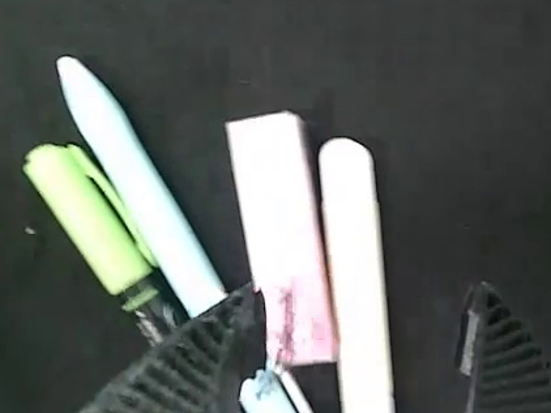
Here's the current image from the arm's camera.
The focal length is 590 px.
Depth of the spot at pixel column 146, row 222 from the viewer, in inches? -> 6.2 in
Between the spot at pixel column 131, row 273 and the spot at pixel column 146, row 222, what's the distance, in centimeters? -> 1.5 cm
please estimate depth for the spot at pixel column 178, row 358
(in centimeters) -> 10.7 cm
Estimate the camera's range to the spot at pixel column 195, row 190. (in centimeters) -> 16.0 cm
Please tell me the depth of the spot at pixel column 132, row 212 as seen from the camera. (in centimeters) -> 15.9 cm
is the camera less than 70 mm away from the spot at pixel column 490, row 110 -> no
